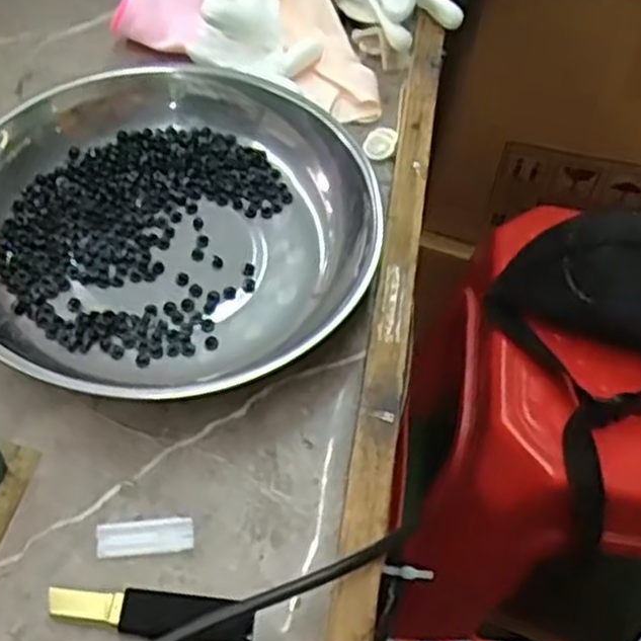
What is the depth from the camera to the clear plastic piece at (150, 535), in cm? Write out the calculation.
Edge pixels: (96, 542), (194, 532)
Actual size across the line of sight ~ 4.3 cm
Apparent size = sqrt((194 - 96)**2 + (542 - 532)**2) = 99 px
Focal length ~ 810 px
Depth = focal length * actual size / apparent size = 810 * 4.3 / 99 = 35.2 cm
